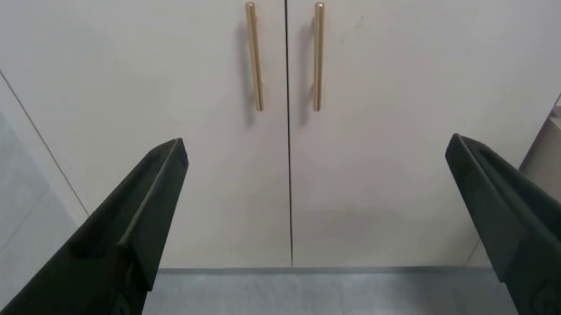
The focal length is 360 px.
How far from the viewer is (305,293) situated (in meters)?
0.87

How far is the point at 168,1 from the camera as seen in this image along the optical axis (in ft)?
1.41

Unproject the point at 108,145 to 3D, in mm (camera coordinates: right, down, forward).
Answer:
(-277, -19, 579)

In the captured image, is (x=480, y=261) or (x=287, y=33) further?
(x=480, y=261)

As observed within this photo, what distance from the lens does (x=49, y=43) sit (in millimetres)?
469

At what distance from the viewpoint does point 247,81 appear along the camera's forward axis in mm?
500

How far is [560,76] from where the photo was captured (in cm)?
48.9

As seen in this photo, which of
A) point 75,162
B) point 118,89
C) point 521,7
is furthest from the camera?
point 75,162

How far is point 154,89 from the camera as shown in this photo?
0.51m

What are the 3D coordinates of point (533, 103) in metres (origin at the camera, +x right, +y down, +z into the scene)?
(0.384, -0.082, 0.518)

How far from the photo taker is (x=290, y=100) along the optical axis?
0.52 m

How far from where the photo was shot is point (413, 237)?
735mm

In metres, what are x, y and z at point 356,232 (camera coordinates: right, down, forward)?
(0.159, 0.155, 0.722)

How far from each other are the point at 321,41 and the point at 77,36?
0.31m

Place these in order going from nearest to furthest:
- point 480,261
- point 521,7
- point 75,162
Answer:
point 521,7
point 75,162
point 480,261

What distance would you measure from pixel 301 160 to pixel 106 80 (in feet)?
1.04

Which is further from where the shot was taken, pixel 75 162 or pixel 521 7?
pixel 75 162

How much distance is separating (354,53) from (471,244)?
0.53 m

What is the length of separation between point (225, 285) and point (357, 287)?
335 millimetres

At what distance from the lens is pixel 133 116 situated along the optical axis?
1.773 feet

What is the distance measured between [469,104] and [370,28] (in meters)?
0.20

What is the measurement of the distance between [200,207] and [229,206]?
0.05 meters

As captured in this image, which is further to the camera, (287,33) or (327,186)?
(327,186)
